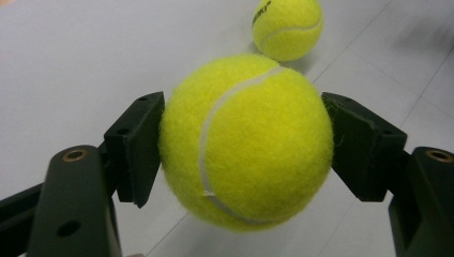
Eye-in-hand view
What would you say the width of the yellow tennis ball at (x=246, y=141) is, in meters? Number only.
0.067

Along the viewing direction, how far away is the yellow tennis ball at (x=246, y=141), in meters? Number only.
0.075

